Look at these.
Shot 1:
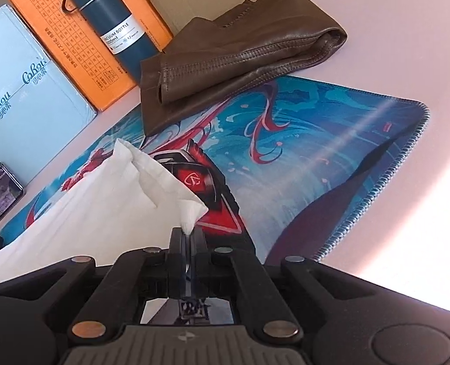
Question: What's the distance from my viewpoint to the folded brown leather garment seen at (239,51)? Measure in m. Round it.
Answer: 0.30 m

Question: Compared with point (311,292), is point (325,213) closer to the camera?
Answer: No

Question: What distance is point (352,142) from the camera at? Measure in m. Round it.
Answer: 0.21 m

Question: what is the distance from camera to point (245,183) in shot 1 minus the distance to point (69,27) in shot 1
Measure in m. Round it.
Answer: -0.23 m

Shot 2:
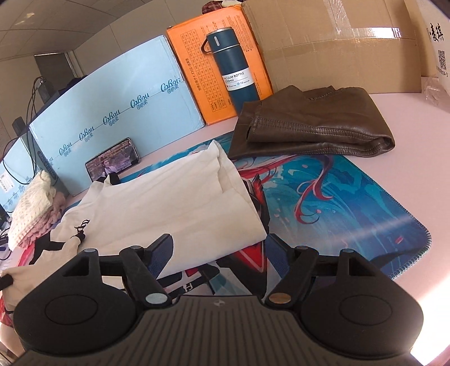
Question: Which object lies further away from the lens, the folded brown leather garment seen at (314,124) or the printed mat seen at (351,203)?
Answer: The folded brown leather garment

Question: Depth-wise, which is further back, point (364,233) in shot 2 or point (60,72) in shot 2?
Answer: Point (60,72) in shot 2

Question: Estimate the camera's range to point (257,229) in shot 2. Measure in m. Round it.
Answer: 0.19 m

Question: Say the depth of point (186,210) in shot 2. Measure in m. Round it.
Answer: 0.26 m

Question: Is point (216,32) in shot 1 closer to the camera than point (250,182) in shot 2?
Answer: No

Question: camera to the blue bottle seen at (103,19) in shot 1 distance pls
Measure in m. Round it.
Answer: 0.43 m

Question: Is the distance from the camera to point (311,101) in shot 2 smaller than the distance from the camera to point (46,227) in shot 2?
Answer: Yes

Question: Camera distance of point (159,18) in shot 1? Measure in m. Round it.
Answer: 0.52 m

